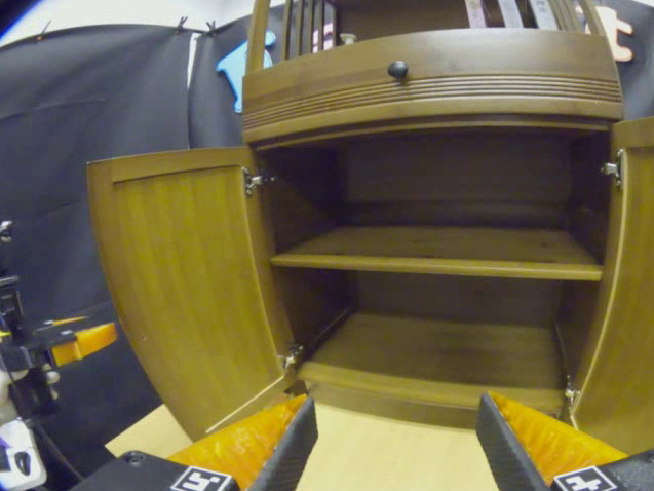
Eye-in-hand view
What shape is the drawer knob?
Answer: The drawer knob is rounded.
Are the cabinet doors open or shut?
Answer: Wide open.
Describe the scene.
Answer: A brown wooden cabinet stands with its two lower doors open, showing empty shelves inside, and a drawer sits above them. Two orange-padded gripper fingers reach in from the bottom of the view, and part of another robotic device is at the left. Dark cloth hangs behind the cabinet.
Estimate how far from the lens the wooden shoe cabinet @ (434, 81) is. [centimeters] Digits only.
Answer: 36.6
